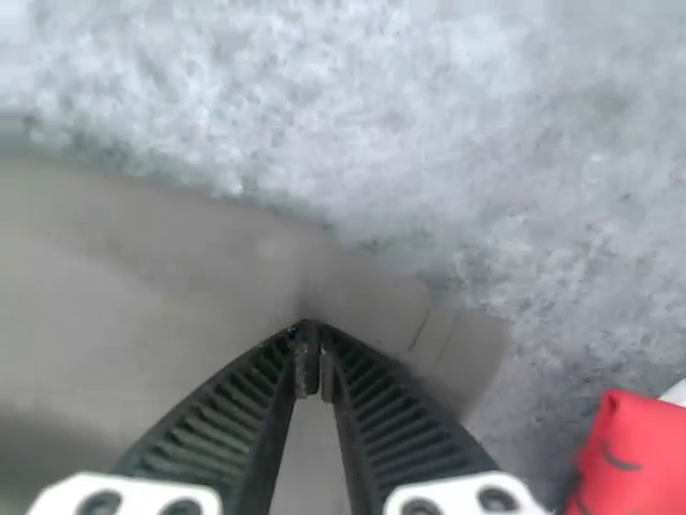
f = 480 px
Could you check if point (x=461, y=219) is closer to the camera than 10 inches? yes
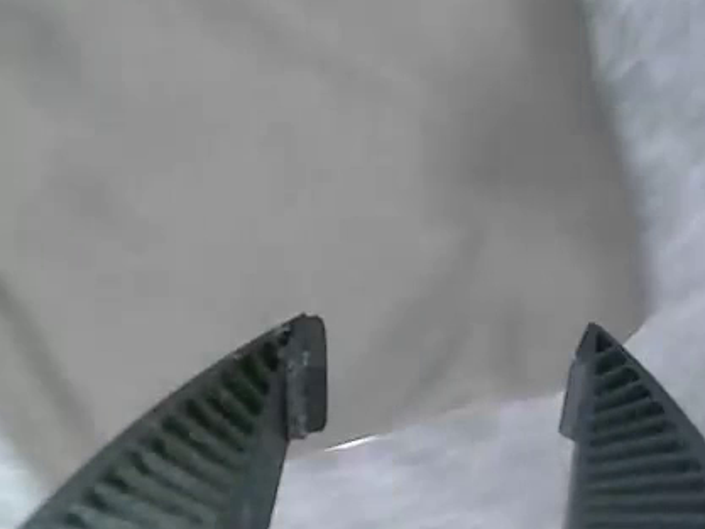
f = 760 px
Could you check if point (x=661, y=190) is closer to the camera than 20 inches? yes
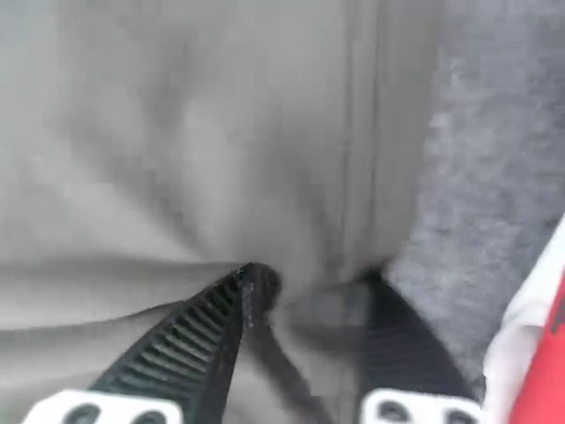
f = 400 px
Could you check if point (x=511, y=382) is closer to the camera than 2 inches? no
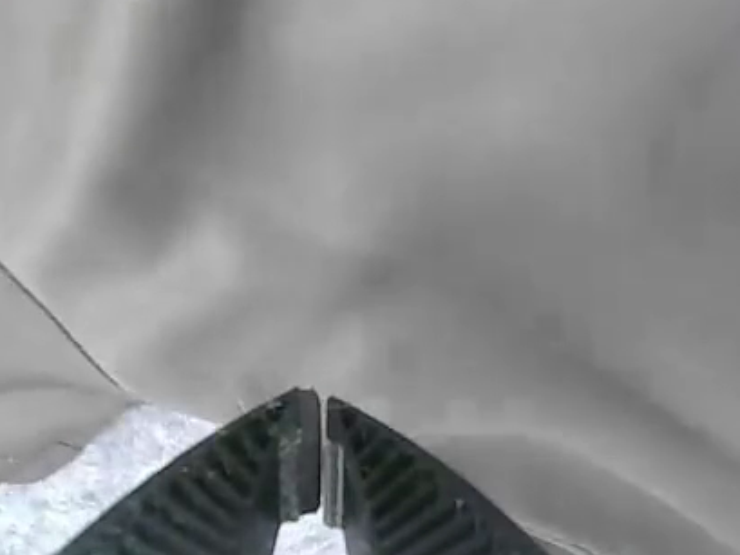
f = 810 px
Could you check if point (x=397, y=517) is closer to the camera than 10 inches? yes
